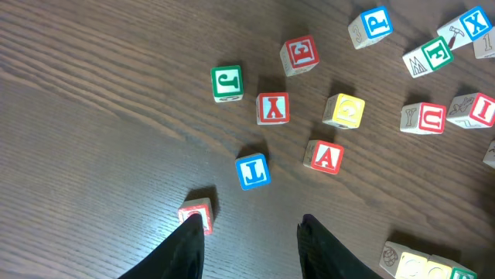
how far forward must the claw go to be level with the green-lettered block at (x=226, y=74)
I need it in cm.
18.3 cm

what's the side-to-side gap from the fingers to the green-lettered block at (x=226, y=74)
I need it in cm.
left by 2.3 cm

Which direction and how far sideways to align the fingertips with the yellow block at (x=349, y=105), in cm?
right by 10.5 cm

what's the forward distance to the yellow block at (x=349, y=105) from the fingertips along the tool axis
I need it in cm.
17.9 cm

